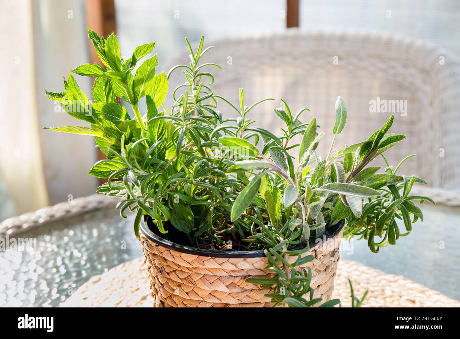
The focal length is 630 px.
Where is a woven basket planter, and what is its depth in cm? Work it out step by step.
Location: (225, 273)
Edges: (148, 276), (336, 268)
Size in the image = √((336 - 148)² + (276 - 268)²) = 188 px
Physical size ≈ 17.7 cm
Depth = focal length · physical size / size in the image = 630 · 17.7 / 188 = 59.3 cm
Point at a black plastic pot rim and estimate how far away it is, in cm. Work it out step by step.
Location: (227, 253)
Edges: (147, 238), (341, 228)
Size in the image = √((341 - 147)² + (238 - 228)²) = 194 px
Physical size ≈ 18.1 cm
Depth = focal length · physical size / size in the image = 630 · 18.1 / 194 = 58.8 cm
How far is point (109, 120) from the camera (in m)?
0.585
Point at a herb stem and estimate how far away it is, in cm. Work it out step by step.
Location: (331, 147)
Edges: (326, 162), (335, 134)
Size in the image = √((335 - 326)² + (162 - 134)²) = 29 px
Physical size ≈ 2.8 cm
Depth = focal length · physical size / size in the image = 630 · 2.8 / 29 = 60.8 cm
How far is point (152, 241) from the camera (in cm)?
61.4
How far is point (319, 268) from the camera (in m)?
0.602
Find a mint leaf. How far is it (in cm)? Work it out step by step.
Location: (81, 130)
Edges: (43, 127), (110, 139)
Size in the image = √((110 - 43)² + (139 - 127)²) = 68 px
Physical size ≈ 6.2 cm
Depth = focal length · physical size / size in the image = 630 · 6.2 / 68 = 57.4 cm
